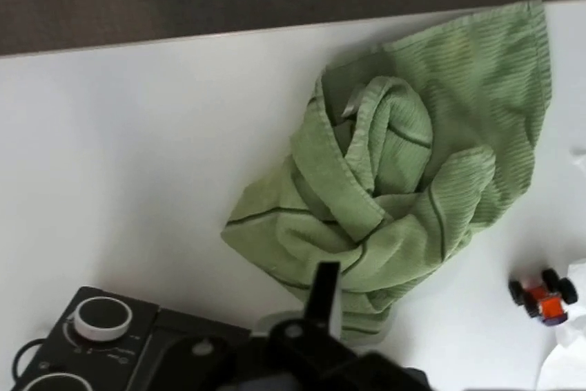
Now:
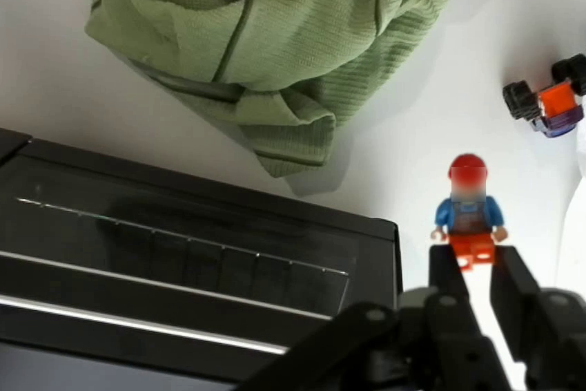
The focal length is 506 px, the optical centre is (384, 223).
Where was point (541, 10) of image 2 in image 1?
[538, 236]
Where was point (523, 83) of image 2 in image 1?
[529, 294]
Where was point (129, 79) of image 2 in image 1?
[239, 264]
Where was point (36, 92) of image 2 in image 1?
[163, 270]
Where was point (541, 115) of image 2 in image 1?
[538, 313]
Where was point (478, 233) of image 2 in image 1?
moved
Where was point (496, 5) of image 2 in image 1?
[510, 231]
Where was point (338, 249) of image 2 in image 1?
out of view
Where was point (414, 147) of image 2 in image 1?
[441, 317]
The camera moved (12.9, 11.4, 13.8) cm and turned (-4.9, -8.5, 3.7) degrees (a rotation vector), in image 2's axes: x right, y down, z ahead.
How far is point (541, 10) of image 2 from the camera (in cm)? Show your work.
Match in image 1: (538, 236)
Lens distortion: small
With the camera's turn undone = (538, 236) rotated by (4.9, 8.5, -3.7) degrees = (624, 179)
Shift in y = 179 - 10 = 169 px
Pixels from centre = 179 - 223 = -44 px
Depth = (focal length * move down - pixels from centre * move ahead) / shift = (506 * 11.4 - (-44) * 13.8) / 169 = (5768.4 - (-607.2)) / 169 = 6375.6 / 169 = 37.7 cm
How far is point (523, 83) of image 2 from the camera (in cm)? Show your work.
Match in image 1: (529, 294)
Lens distortion: small
With the camera's turn undone = (529, 294) rotated by (4.9, 8.5, -3.7) degrees = (616, 241)
Shift in y = 241 - 83 = 158 px
Pixels from centre = 241 - 223 = 18 px
Depth = (focal length * move down - pixels from centre * move ahead) / shift = (506 * 11.4 - 18 * 13.8) / 158 = (5768.4 - 248.4) / 158 = 5520 / 158 = 34.9 cm
